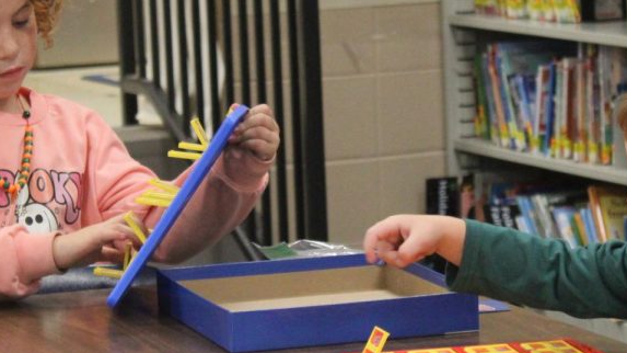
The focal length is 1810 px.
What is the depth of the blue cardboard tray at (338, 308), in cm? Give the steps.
Edges: (178, 322), (476, 298)
Real size ≈ 32.7 cm
Size in the image = √((476 − 178)² + (322 − 298)²) = 299 px
Distance from the camera = focal length × real size / size in the image = 1810 × 32.7 / 299 = 197.9 cm
